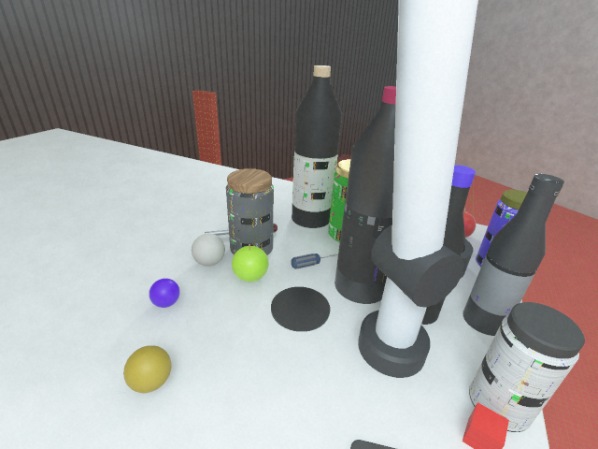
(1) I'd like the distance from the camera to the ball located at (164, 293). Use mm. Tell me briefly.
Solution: About 475mm from the camera.
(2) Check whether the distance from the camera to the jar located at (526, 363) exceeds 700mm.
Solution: No.
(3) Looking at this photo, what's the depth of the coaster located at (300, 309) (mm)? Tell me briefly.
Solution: Somewhere near 502mm.
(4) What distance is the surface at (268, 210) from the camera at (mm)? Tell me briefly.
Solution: 569mm from the camera.
